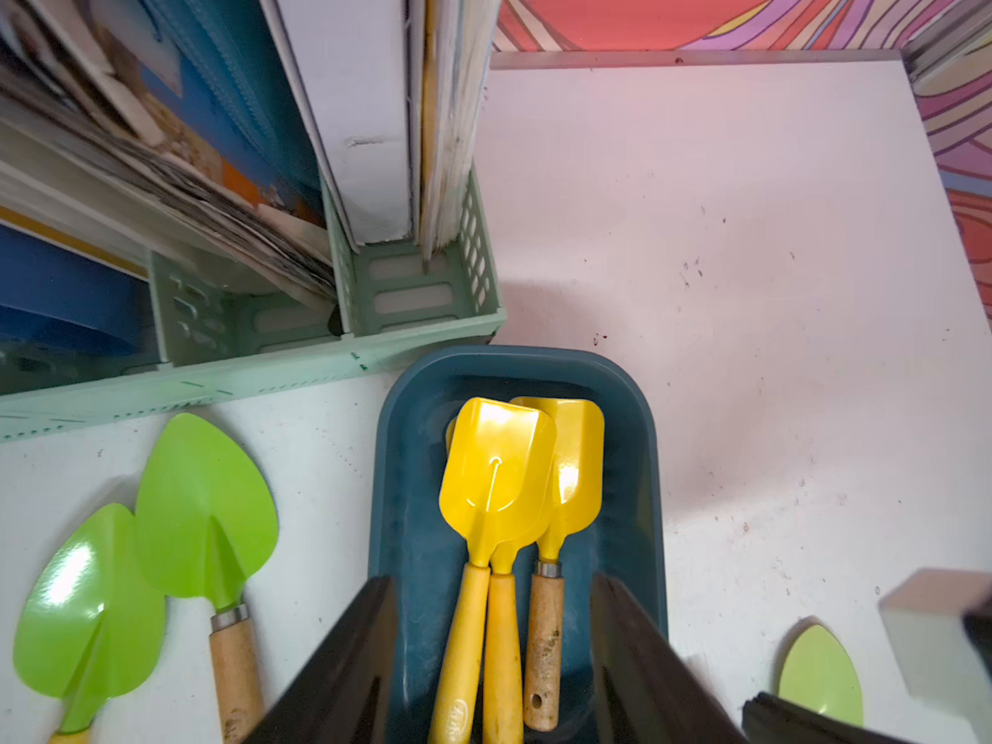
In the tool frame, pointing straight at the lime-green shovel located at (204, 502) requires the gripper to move down.
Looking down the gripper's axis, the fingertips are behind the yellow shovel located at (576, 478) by 15 centimeters.
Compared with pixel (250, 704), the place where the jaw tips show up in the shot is higher.
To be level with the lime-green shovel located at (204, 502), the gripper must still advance 13 centimeters.
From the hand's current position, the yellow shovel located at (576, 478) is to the right.
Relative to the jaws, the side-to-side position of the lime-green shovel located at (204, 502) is 17 centimeters left.
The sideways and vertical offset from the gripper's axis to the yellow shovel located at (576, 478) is 6 centimeters right and 10 centimeters down.
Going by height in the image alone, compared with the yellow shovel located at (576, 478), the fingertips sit lower.
